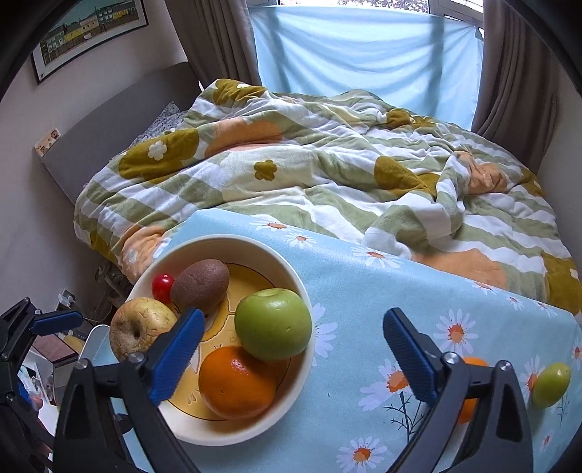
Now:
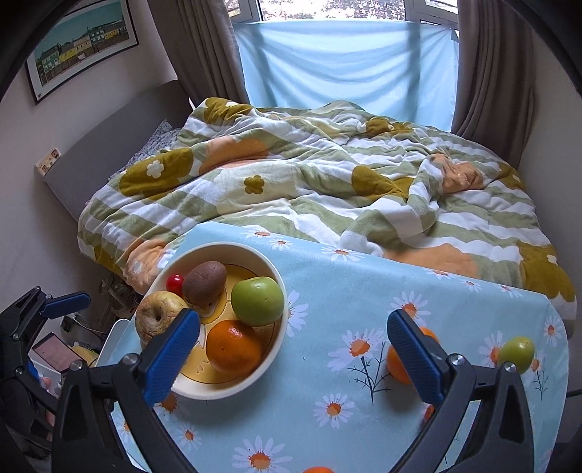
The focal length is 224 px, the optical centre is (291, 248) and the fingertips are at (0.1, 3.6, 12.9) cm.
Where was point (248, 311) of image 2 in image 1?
[260, 342]
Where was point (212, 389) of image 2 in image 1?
[211, 431]
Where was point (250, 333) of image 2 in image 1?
[260, 368]
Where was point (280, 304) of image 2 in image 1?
[307, 332]
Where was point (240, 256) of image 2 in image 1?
[247, 254]
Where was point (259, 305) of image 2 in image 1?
[277, 335]
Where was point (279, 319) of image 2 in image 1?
[303, 350]
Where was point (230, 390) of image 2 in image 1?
[231, 438]
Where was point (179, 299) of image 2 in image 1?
[164, 310]
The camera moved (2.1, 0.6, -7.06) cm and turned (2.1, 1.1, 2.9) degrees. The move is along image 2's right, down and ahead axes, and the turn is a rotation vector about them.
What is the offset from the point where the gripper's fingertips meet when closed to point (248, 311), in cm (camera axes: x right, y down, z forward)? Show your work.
Same point in image 1: (260, 342)
Lens distortion: small
Without the rotation = (260, 342) rotated by (-2.1, -1.1, -2.9) degrees = (260, 354)
Disparity in y = 354 - 311 = 43 px
Pixels from centre = 354 - 248 = 106 px
Depth = (focal length * move down - pixels from centre * move ahead) / disparity = (224 * 0.6 - 106 * (-7.06)) / 43 = (134.4 - (-748.36)) / 43 = 882.76 / 43 = 20.5 cm
Right of the camera ~ -4.1 cm
Down from the camera ~ 6.0 cm
From the fingertips = (right, down, depth) - fingertips = (-4.1, 6.0, 20.5) - (0.1, 3.6, 12.9) = (-4.2, 2.4, 7.6) cm
If I closed now, would that point be between the fingertips? no
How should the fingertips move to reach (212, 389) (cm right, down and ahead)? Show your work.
Same point in image 1: (211, 431)
Lens distortion: too large to triangulate
Depth ~ 19.0 cm
Right of the camera ~ -8.2 cm
Down from the camera ~ 14.7 cm
From the fingertips = (right, down, depth) - fingertips = (-8.2, 14.7, 19.0) - (0.1, 3.6, 12.9) = (-8.3, 11.1, 6.1) cm
If I closed now, would that point be between the fingertips? no
